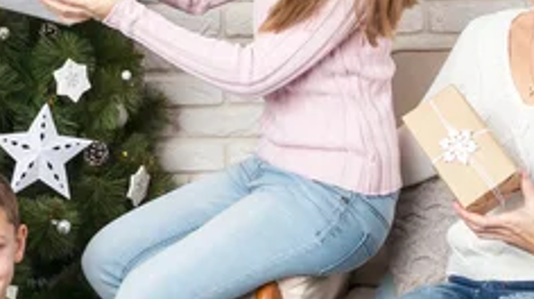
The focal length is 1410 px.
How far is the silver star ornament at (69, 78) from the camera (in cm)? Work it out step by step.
Endpoints: (71, 59), (72, 101)
Real size ≈ 8.3 cm
Size in the image = sqrt((72 - 71)^2 + (101 - 59)^2) = 42 px
Depth = focal length * real size / size in the image = 1410 * 8.3 / 42 = 278.6 cm
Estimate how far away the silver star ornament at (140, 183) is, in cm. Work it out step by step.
Endpoints: (143, 164), (135, 206)
Real size ≈ 8.7 cm
Size in the image = sqrt((143 - 135)^2 + (206 - 164)^2) = 43 px
Depth = focal length * real size / size in the image = 1410 * 8.7 / 43 = 285.3 cm
